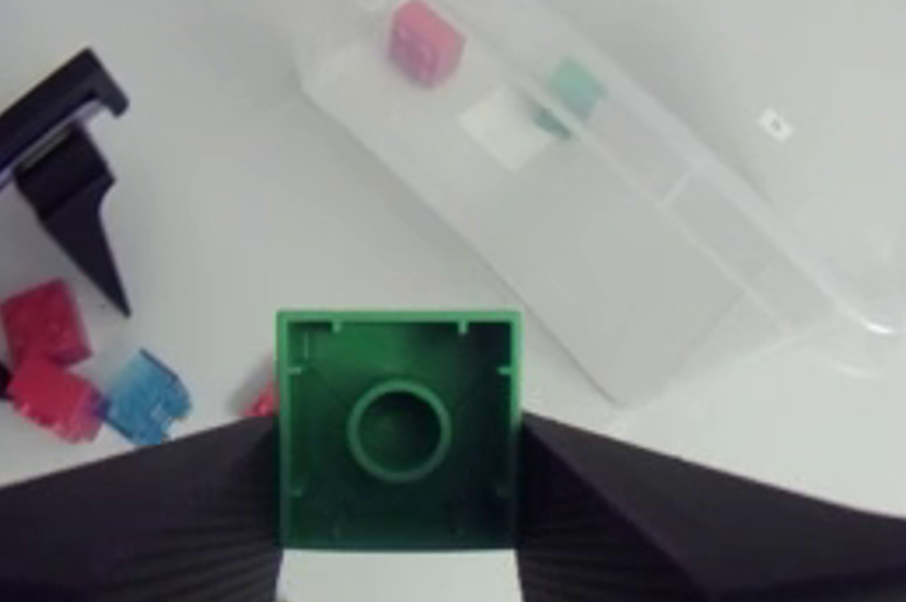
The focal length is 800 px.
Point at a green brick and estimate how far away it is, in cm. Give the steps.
Position in the image: (397, 435)
Opposite edges: (400, 313), (400, 551)
Apparent size = 551 − 313 = 238 px
True size ≈ 3.2 cm
Distance from the camera = focal length × true size ÷ apparent size = 800 × 3.2 ÷ 238 = 10.8 cm
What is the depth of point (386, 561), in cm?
29.0
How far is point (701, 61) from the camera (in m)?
0.37
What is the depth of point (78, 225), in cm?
26.3
